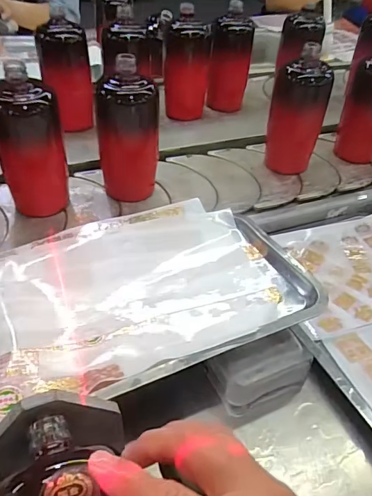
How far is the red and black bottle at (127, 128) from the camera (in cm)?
58.4
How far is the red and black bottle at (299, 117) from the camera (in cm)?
67.4
